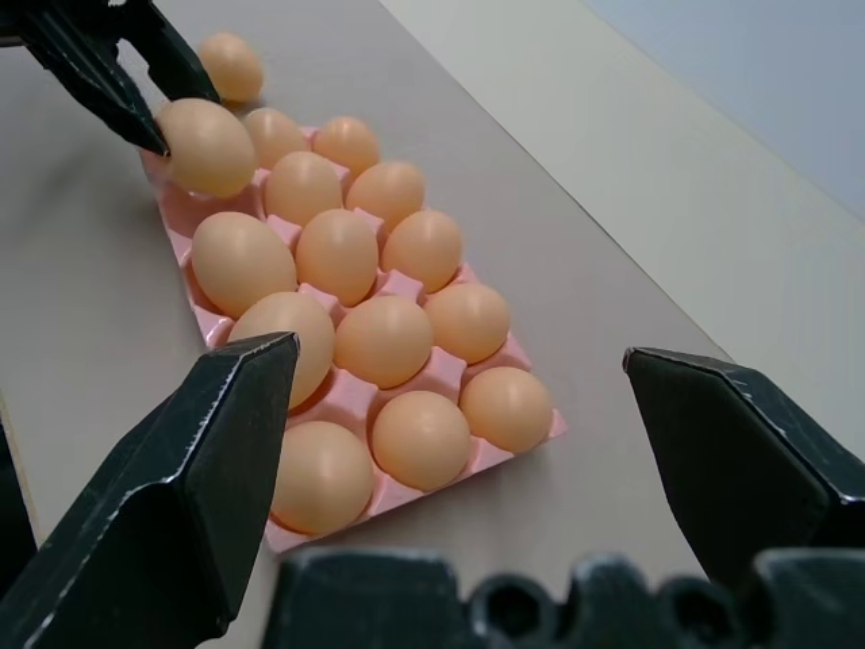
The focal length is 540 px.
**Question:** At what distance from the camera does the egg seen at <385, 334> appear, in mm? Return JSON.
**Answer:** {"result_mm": 222}

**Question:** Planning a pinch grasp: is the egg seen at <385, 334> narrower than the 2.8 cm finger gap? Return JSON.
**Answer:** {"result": false}

